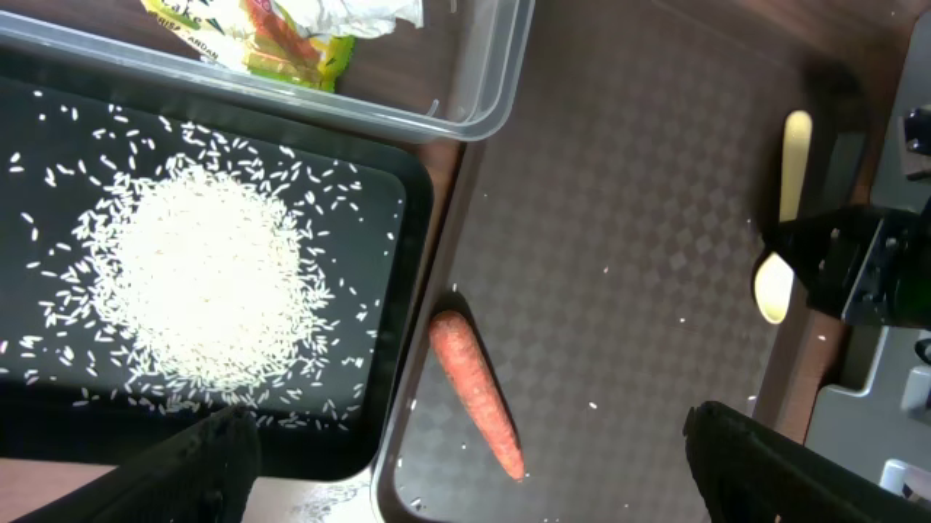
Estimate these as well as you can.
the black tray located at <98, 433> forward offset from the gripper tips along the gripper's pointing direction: 4.5 in
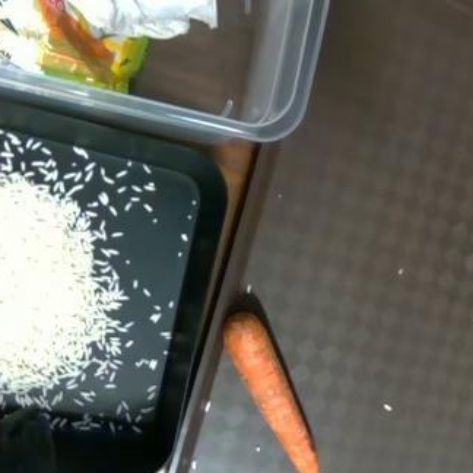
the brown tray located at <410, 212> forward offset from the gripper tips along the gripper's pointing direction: 9.5 in
